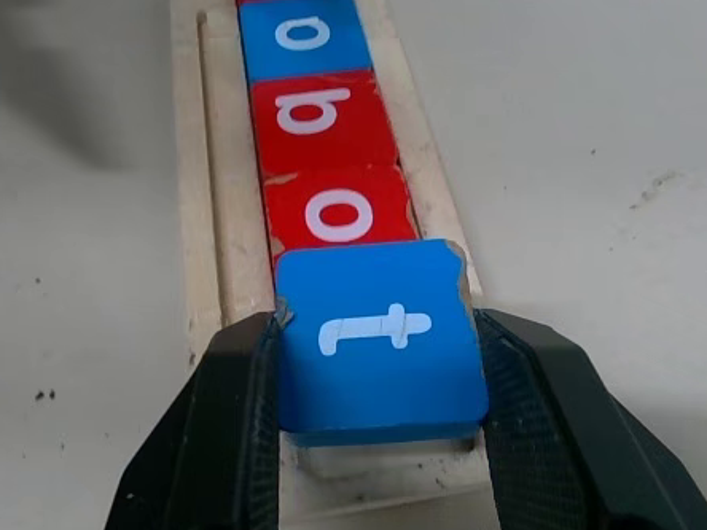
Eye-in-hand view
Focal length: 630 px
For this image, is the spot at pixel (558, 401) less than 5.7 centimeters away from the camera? no
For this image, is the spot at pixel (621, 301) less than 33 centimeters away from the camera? yes
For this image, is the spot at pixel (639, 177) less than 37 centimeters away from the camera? yes
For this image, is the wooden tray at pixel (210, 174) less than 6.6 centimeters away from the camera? no
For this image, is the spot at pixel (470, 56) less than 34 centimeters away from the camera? yes
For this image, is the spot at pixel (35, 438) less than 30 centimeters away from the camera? yes
